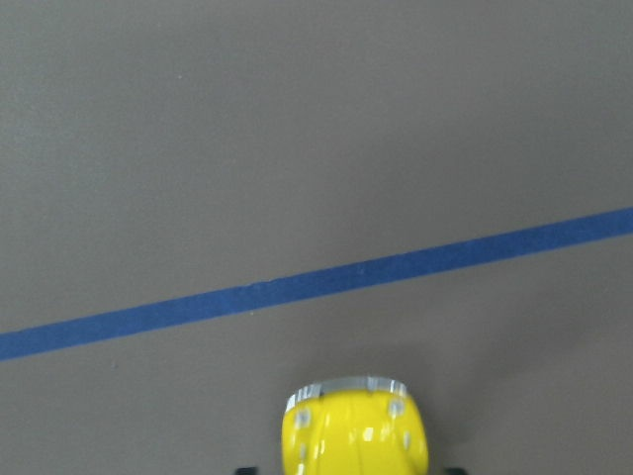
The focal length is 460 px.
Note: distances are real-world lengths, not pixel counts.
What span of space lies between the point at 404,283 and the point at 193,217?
0.287 ft

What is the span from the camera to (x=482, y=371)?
177 mm

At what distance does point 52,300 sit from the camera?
17.9 centimetres

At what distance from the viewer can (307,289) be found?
180 mm

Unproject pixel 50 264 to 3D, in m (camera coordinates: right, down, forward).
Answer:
(-0.105, 0.010, 0.181)

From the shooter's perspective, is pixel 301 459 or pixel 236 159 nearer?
pixel 301 459

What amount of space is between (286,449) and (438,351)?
0.228ft

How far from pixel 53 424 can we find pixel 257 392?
0.079 m

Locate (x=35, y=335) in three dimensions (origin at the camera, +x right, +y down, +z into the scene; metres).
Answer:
(-0.109, 0.038, 0.178)

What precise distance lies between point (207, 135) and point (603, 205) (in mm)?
162

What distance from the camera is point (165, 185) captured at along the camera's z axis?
18.5 cm

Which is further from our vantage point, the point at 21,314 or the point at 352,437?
the point at 21,314

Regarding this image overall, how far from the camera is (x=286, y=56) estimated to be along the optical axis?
0.190 meters

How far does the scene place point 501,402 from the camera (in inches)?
6.94

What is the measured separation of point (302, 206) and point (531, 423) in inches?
4.79

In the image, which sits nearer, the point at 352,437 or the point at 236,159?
the point at 352,437

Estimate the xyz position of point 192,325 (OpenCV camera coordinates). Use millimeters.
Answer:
(-48, 33, 179)

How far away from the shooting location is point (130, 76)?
189 mm

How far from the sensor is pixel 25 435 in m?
0.175

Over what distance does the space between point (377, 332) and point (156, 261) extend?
91mm

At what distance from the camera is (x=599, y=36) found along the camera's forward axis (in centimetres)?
19.2
